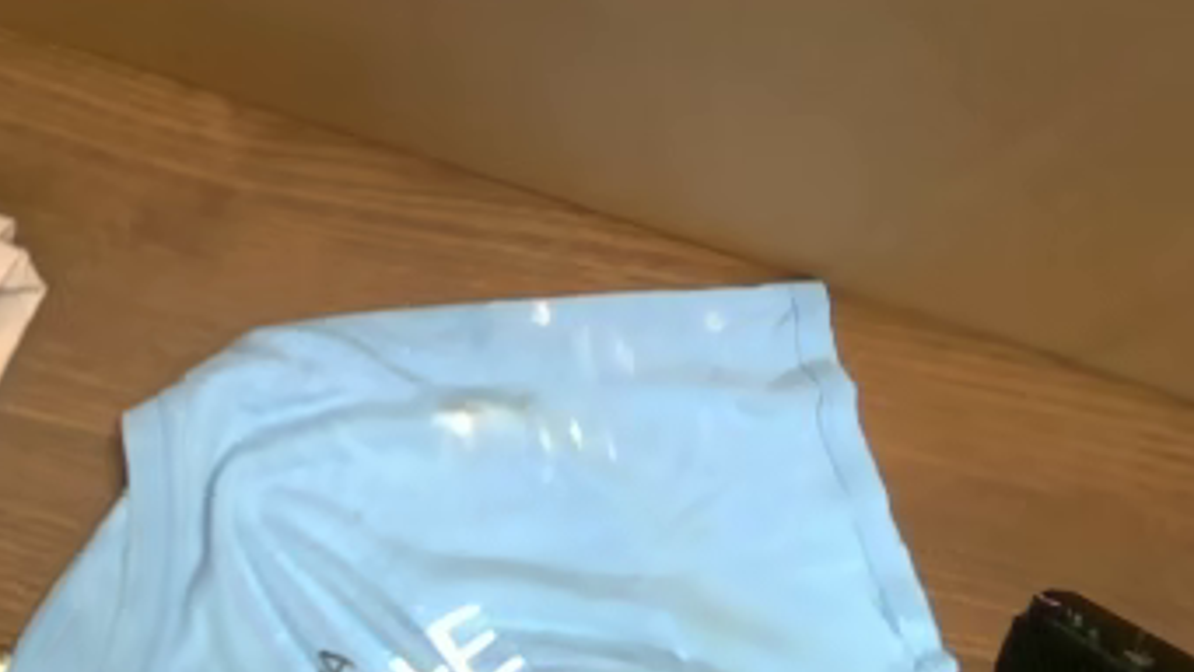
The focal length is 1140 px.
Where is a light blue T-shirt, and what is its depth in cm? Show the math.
Location: (484, 607)
Opposite edges: (58, 587), (908, 565)
Size in the image = √((908 − 58)² + (587 − 565)²) = 850 px
Physical size ≈ 35.4 cm
Depth = focal length × physical size / size in the image = 1140 × 35.4 / 850 = 47.5 cm
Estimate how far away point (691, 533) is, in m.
0.48
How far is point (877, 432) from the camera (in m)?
0.53
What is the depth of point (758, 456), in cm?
50.7
